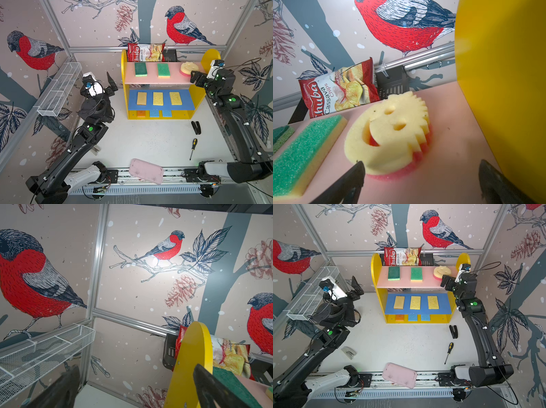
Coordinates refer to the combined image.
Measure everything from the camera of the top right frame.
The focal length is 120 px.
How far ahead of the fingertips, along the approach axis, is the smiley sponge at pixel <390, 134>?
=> 40 millimeters
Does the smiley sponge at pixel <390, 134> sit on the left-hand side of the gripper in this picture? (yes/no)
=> yes
